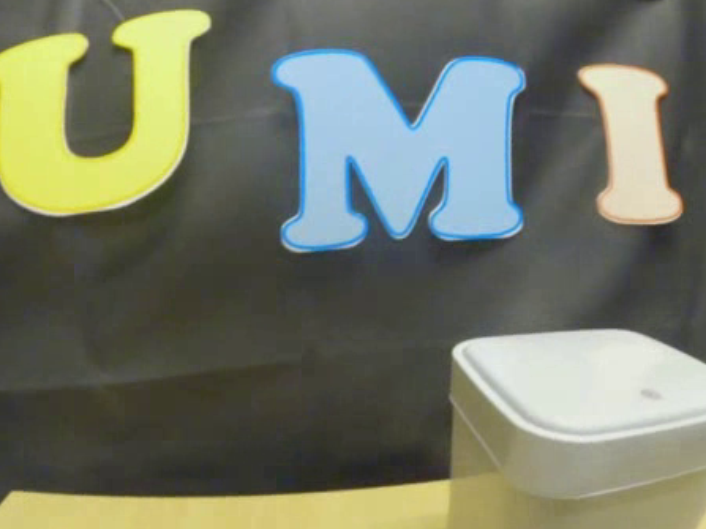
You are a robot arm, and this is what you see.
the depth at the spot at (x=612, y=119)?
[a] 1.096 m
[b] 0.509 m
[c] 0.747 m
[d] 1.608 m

c

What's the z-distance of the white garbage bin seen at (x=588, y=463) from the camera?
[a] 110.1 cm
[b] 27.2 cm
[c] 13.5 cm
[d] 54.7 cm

b

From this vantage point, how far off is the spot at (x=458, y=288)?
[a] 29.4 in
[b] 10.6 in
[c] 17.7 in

a

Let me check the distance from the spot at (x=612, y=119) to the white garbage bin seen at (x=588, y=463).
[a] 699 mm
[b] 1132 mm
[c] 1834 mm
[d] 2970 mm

a

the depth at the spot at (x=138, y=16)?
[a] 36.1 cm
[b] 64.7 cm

b

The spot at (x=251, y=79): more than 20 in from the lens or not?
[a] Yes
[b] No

a

